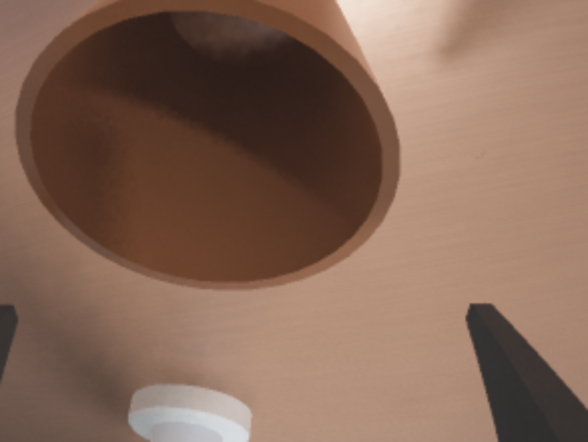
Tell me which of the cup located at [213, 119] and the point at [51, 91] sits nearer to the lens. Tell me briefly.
The point at [51, 91].
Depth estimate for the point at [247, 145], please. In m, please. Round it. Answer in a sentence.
The depth is 0.13m.
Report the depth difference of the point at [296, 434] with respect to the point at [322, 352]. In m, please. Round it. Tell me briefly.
Roughly 0.10m farther from the camera.
